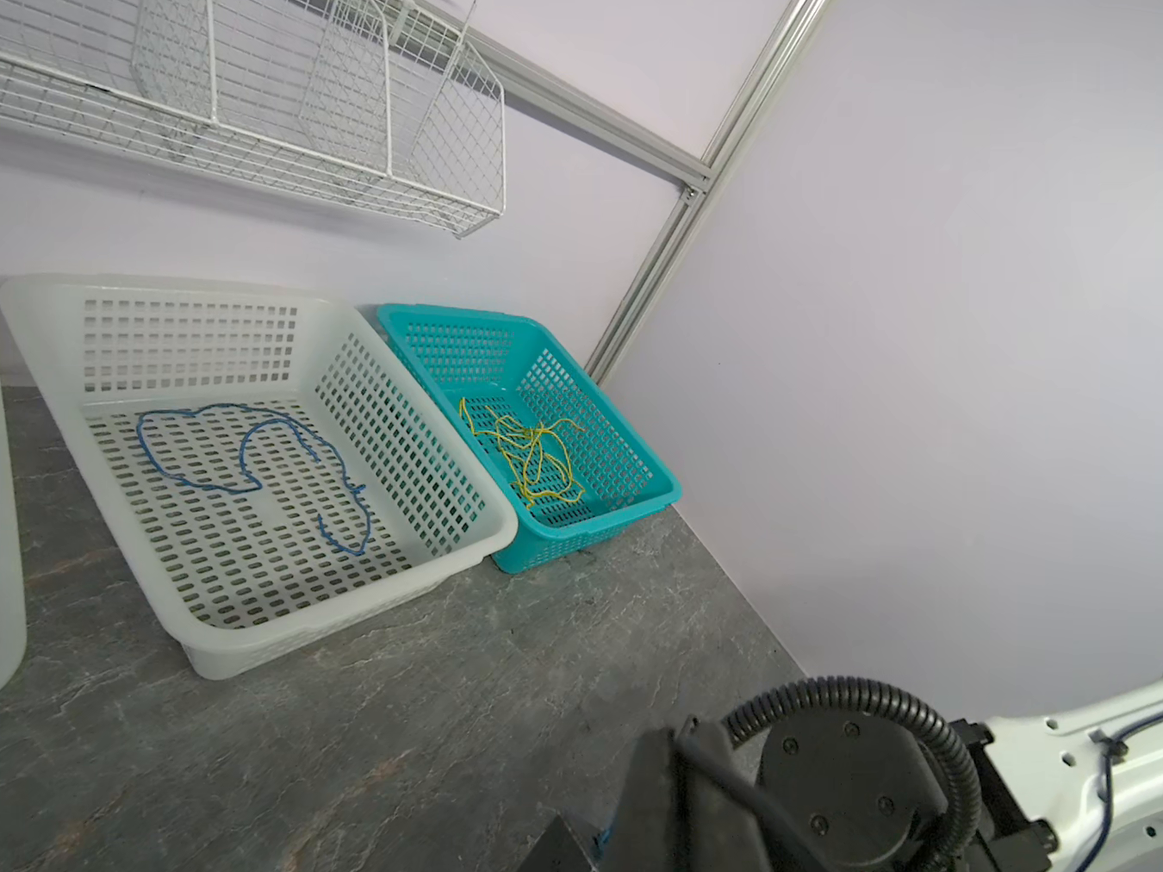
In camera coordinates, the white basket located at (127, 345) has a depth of 49.9 cm.
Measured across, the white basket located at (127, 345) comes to 28.5 cm.
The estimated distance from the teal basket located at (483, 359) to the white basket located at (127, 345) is 38.3 cm.
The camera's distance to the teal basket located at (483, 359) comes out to 82.2 cm.
